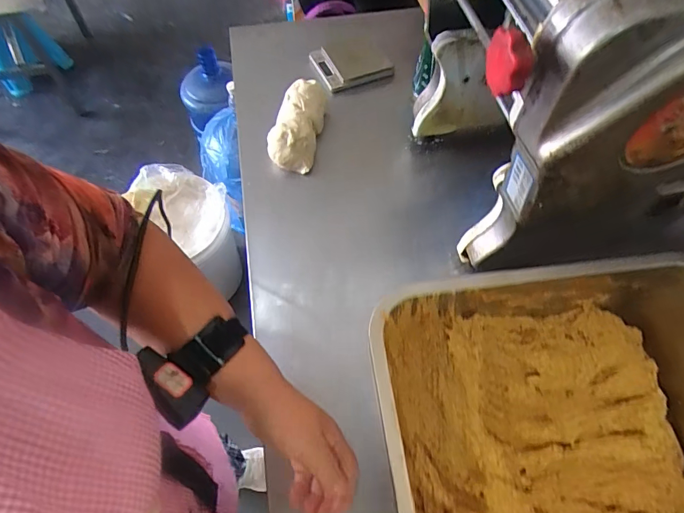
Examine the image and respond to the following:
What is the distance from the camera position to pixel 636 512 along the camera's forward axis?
0.402 metres

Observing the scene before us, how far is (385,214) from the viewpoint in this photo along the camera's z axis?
0.693 m

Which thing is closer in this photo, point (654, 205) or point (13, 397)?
point (13, 397)

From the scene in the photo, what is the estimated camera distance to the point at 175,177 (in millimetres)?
1172

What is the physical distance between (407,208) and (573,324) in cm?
29.4

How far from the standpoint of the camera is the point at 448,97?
0.616 meters

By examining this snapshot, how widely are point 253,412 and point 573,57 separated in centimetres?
36.1

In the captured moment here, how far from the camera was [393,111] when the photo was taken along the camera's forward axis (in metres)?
0.791

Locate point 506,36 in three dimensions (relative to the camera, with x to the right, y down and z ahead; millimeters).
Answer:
(117, -156, 304)

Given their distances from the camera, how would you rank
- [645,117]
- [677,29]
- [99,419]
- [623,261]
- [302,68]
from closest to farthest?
[99,419], [677,29], [645,117], [623,261], [302,68]

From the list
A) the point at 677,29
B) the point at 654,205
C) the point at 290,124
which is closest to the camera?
the point at 677,29

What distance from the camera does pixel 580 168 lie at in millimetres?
349

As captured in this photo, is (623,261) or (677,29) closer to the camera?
(677,29)

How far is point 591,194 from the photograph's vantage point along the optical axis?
408 mm

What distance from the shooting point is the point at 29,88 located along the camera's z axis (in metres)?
1.633

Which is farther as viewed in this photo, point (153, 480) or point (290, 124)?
point (290, 124)

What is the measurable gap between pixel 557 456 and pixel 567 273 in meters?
0.195

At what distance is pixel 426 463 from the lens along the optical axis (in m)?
0.416

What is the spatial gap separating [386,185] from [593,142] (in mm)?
405

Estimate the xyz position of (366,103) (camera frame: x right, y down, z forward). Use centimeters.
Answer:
(4.4, -27.6, 77.6)

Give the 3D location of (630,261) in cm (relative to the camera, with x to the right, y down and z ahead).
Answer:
(27.9, 0.5, 41.6)

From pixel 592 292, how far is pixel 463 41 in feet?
1.118

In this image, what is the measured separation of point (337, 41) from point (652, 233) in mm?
658
